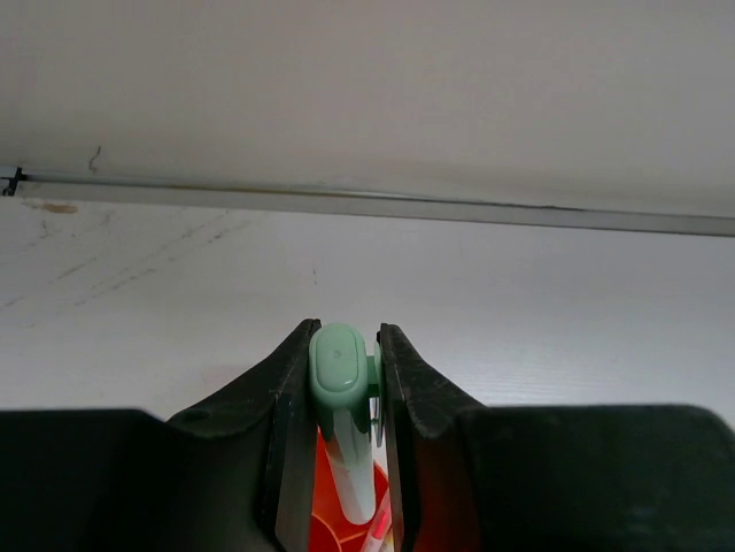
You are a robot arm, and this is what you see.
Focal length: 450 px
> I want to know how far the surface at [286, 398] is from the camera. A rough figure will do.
Roughly 3 in from the viewpoint.
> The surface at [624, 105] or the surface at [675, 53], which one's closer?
Going with the surface at [675, 53].
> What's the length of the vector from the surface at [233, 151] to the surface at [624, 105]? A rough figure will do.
About 13 in.
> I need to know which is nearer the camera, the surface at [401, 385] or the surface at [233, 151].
The surface at [401, 385] sits closer.
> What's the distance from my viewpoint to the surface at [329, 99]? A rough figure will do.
I'd estimate 14 in.
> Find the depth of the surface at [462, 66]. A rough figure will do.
It's roughly 13 in from the lens.
